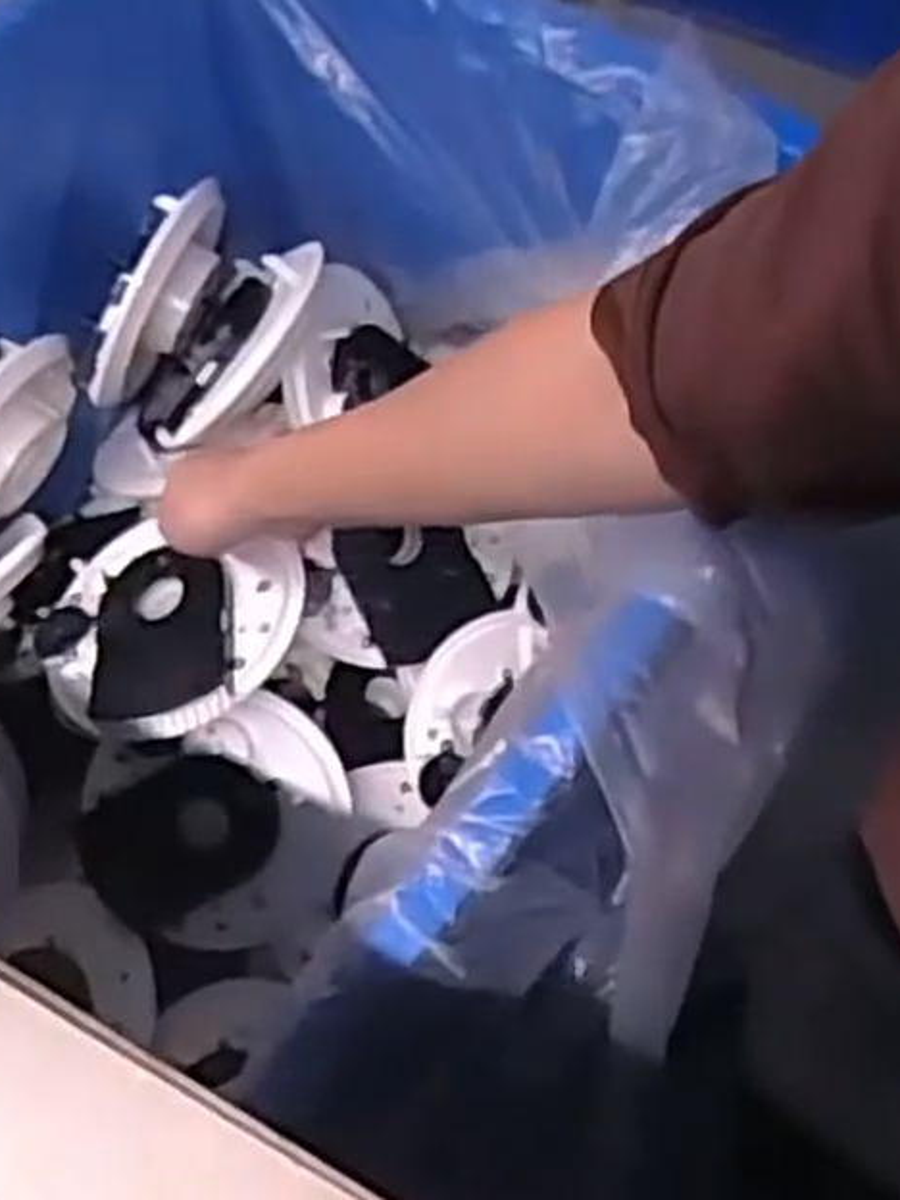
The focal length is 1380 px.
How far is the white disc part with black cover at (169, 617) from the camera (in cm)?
63.5
